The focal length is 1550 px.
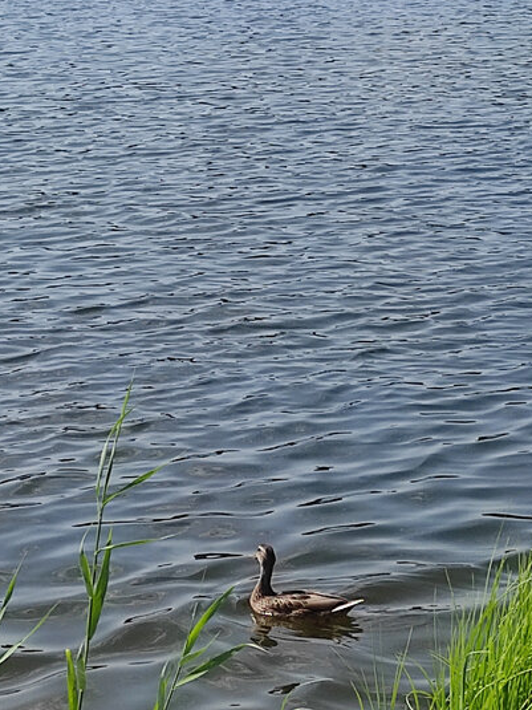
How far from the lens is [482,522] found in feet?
27.4

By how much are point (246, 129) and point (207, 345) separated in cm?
994

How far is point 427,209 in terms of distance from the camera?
1608 cm

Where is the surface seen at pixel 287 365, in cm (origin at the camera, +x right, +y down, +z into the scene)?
(15, 7, 1096)

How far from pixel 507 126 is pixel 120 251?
28.3ft

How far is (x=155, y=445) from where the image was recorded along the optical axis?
937 centimetres

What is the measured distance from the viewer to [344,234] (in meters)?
14.9

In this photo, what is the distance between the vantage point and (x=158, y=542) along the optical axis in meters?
8.29

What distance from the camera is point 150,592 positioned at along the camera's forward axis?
758 centimetres

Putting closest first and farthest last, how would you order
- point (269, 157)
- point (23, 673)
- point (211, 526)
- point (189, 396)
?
point (23, 673) → point (211, 526) → point (189, 396) → point (269, 157)

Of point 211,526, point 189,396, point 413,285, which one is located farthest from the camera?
point 413,285

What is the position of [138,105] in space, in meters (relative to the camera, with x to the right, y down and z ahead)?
(-1.88, -3.69, 22.88)

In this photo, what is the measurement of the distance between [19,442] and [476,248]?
6.33 meters

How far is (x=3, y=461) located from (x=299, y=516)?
1.84 m

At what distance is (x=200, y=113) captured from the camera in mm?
22097

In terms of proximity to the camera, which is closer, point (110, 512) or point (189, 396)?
point (110, 512)

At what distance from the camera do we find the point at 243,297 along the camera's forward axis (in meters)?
12.7

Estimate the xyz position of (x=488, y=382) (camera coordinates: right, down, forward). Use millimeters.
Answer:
(1524, 190, 10693)

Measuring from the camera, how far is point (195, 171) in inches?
709

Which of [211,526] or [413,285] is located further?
[413,285]

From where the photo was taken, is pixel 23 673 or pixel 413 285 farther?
pixel 413 285

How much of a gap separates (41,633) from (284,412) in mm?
3138

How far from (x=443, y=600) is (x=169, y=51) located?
23355 millimetres
